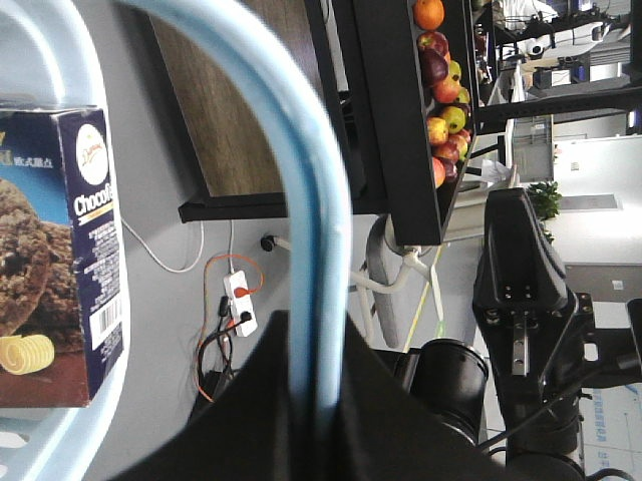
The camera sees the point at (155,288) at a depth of 1367 mm.
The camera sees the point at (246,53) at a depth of 74 mm.
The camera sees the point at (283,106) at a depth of 76 mm.
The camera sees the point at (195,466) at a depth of 59 mm.
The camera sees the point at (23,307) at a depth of 198 mm.
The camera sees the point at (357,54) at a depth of 1036 mm.
